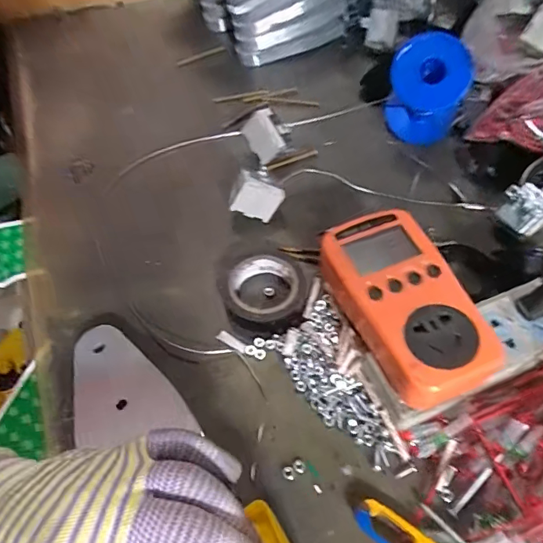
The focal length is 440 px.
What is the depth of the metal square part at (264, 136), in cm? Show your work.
Opposite edges: (251, 113), (276, 158)
Physical size ~ 4.7 cm
Size in pixels = sqrt((276 - 251)**2 + (158 - 113)**2) = 51 px
Distance from the camera = focal length * physical size / size in pixels = 440 * 4.7 / 51 = 40.5 cm
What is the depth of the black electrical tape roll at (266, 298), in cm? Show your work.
Opposite edges: (224, 289), (308, 289)
Physical size ~ 6.3 cm
Size in pixels = 308 - 224 = 84 px
Distance from the camera = focal length * physical size / size in pixels = 440 * 6.3 / 84 = 33.0 cm
